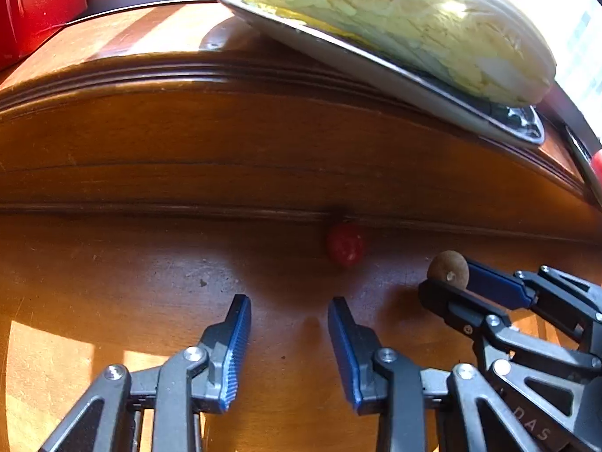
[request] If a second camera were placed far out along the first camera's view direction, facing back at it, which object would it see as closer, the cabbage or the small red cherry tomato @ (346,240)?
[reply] the small red cherry tomato
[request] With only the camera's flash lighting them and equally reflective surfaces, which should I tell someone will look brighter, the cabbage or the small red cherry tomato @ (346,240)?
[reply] the cabbage
